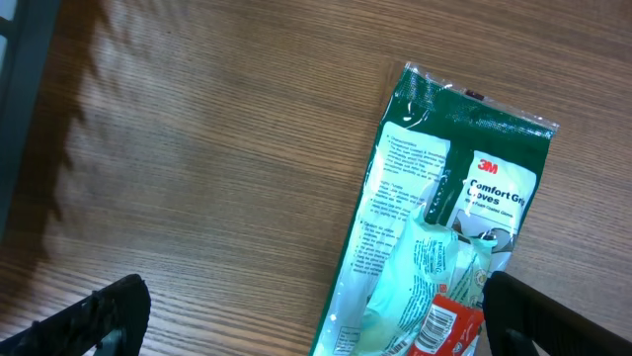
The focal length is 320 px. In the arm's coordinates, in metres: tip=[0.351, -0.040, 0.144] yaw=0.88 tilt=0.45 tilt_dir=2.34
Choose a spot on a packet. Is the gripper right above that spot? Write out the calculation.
Packet: at (441, 120)
Spot straight below the gripper: (304, 221)
Gap right in the image ≈ 0.104 m
Gap up in the image ≈ 0.078 m
Image right, in the arm's axes = (cos(yaw), sin(yaw)) = (cos(0.88), sin(0.88)) = (0.637, 0.771)
Image up, in the arm's axes = (-sin(yaw), cos(yaw)) = (-0.771, 0.637)
Move = gap right * image right + gap up * image up = 0.104 * (0.637, 0.771) + 0.078 * (-0.771, 0.637) = (0.006, 0.130) m
Goal = tip + move = (0.351, -0.040) + (0.006, 0.130) = (0.357, 0.090) m
Distance to move = sqrt(0.006^2 + 0.130^2) = 0.130 m
Lined up (within 0.02 m)? 0.130 >= 0.02, so no
